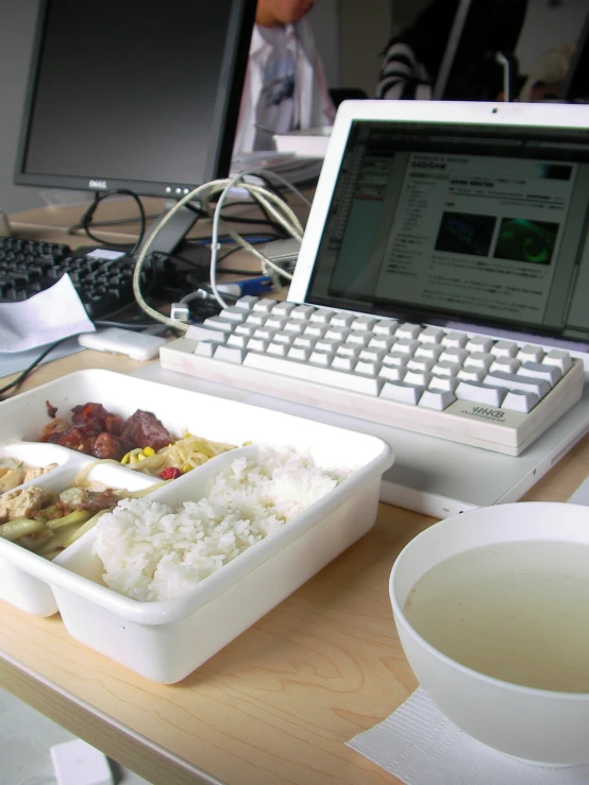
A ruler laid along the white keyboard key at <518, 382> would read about 4.0 cm.
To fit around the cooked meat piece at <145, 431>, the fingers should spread 2.3 cm.
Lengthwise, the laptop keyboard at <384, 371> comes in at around 26.2 cm.
